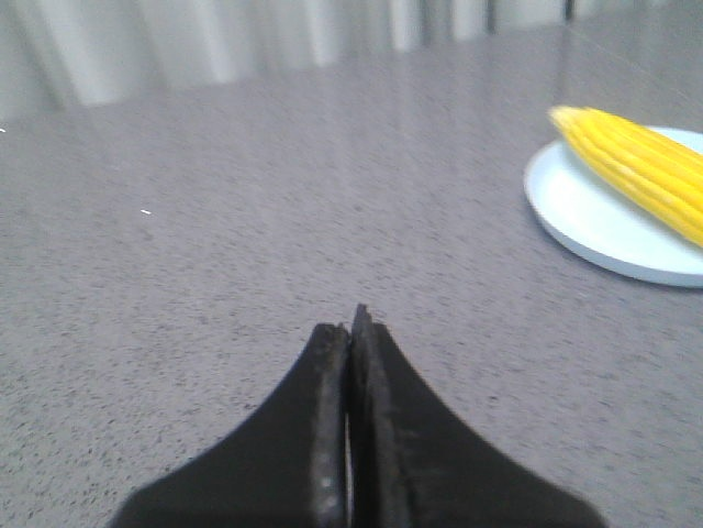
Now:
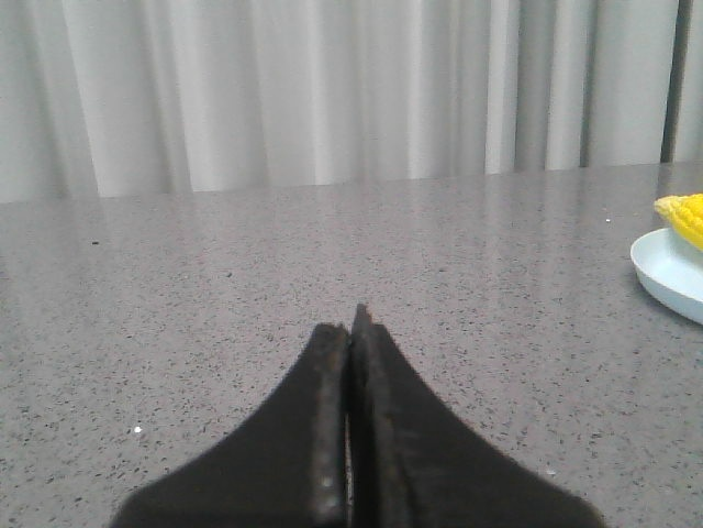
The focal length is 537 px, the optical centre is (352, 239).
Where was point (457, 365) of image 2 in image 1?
hidden
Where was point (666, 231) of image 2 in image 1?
[560, 146]
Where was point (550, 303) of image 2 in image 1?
[456, 243]
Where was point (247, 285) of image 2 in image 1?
[166, 253]
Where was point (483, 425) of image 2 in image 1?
hidden
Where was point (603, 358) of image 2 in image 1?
[500, 307]
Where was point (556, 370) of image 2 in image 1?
[460, 328]
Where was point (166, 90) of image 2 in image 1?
out of view
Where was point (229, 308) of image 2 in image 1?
[153, 289]
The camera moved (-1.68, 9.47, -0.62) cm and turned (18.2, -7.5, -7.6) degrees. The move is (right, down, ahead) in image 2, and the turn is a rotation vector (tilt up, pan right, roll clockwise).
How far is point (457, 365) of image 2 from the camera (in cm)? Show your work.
Same point in image 1: hidden, so can't triangulate
Depth by eye ~ 30.3 cm
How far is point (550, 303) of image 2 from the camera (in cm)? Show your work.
Same point in image 1: (456, 243)
Lens distortion: small
With the camera's turn undone = (456, 243) rotated by (-18.2, 7.5, 7.6) degrees = (527, 444)
Parallax in y = 444 - 303 = 141 px
Pixels from centre = 444 - 239 = 205 px
Depth = (focal length * move down - pixels from centre * move ahead) / parallax = (537 * 9.47 - 205 * (-0.62)) / 141 = (5085.39 - (-127.1)) / 141 = 5212.49 / 141 = 37.0 cm
